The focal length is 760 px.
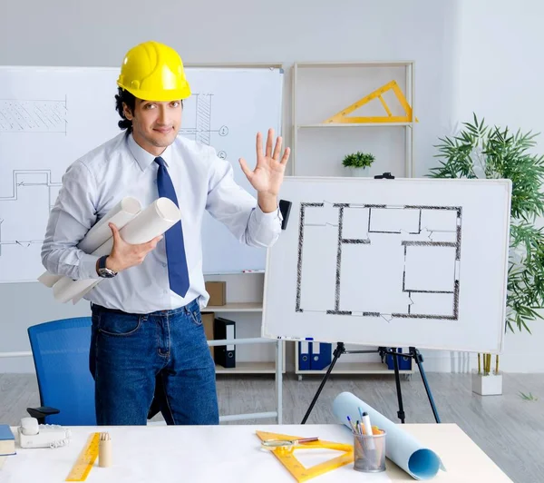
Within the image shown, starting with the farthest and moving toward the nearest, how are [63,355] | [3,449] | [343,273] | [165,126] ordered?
[343,273] → [63,355] → [165,126] → [3,449]

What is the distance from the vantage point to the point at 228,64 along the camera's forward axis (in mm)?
5449

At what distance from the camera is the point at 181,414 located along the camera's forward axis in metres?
2.27

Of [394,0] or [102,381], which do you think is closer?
[102,381]

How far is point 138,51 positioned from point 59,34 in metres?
3.65

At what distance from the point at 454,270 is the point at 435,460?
5.08 ft

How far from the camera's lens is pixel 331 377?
5527 millimetres

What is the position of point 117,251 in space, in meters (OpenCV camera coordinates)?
(-0.41, 0.02, 1.98)

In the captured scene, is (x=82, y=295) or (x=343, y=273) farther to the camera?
(x=343, y=273)

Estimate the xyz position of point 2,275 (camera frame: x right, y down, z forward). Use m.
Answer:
(-1.28, 0.16, 3.58)

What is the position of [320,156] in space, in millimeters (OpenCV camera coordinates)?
(360, -630, 5617)

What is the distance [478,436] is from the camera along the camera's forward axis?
417 centimetres

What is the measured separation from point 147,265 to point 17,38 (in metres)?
3.93

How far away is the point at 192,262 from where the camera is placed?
2.30m

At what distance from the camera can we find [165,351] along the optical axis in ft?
7.17

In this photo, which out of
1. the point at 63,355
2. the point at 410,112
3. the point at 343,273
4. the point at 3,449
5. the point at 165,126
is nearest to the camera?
the point at 3,449

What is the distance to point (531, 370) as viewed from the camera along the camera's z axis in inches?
222

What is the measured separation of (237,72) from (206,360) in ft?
6.18

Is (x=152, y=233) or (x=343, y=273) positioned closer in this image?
(x=152, y=233)

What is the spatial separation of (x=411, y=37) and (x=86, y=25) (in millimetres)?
2375

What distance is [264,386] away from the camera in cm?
537

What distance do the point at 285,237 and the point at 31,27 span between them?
3.30 m

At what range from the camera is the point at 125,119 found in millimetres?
2355
